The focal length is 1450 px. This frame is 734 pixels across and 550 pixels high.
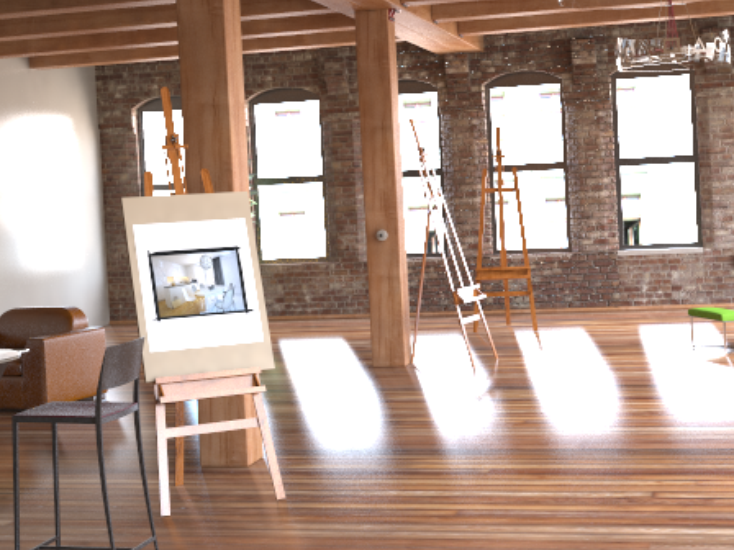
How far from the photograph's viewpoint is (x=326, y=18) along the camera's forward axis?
1400 cm

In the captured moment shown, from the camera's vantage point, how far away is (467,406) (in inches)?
399

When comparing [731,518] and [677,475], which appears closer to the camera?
[731,518]

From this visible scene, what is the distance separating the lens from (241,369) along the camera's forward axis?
7.38 meters

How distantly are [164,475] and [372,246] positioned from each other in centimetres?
565

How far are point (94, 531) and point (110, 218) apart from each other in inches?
463

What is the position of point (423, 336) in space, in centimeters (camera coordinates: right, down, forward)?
(58, 63, 1501)

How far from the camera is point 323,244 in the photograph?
58.5 ft

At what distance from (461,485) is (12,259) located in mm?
9465

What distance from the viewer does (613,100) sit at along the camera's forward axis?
16.9 meters

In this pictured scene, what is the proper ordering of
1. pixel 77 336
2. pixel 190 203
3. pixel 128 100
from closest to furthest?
pixel 190 203
pixel 77 336
pixel 128 100

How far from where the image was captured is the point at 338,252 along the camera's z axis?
17.6 metres

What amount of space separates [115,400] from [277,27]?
4.56m

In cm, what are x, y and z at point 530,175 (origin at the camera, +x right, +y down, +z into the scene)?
(192, -117, 1720)

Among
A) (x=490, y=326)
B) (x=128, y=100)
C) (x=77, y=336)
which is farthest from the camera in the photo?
(x=128, y=100)

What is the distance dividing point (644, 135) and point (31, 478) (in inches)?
411

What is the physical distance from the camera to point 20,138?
16090mm

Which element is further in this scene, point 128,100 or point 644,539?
point 128,100

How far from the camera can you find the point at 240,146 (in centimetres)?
833

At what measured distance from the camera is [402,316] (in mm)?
12538

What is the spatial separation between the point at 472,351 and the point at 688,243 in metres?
4.45

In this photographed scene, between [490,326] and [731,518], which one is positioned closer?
[731,518]

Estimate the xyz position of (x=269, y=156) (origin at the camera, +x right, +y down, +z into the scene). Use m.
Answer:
(-1.21, -1.48, 17.93)
